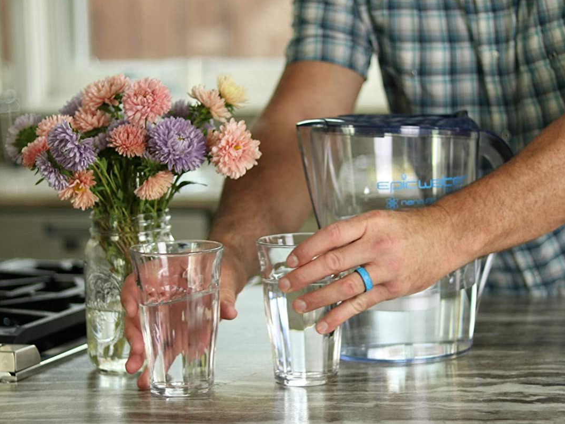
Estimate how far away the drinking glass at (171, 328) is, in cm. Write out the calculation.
Edges: (177, 241), (177, 396)
True size ~ 12.3 cm
Size in pixels = 396 - 241 = 155 px
Focal length ~ 1890 px
Distance from the camera = focal length * true size / size in pixels = 1890 * 12.3 / 155 = 150.0 cm
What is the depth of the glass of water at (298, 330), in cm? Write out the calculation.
Edges: (290, 232), (312, 386)
True size ~ 12.6 cm
Size in pixels = sqrt((312 - 290)**2 + (386 - 232)**2) = 156 px
Distance from the camera = focal length * true size / size in pixels = 1890 * 12.6 / 156 = 152.7 cm
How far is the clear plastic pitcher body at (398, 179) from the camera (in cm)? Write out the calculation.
Edges: (403, 114), (403, 362)
True size ~ 21.2 cm
Size in pixels = 362 - 114 = 248 px
Distance from the camera = focal length * true size / size in pixels = 1890 * 21.2 / 248 = 161.6 cm
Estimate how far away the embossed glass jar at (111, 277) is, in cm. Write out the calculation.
Edges: (122, 218), (122, 374)
True size ~ 13.2 cm
Size in pixels = 374 - 218 = 156 px
Distance from the camera = focal length * true size / size in pixels = 1890 * 13.2 / 156 = 159.9 cm
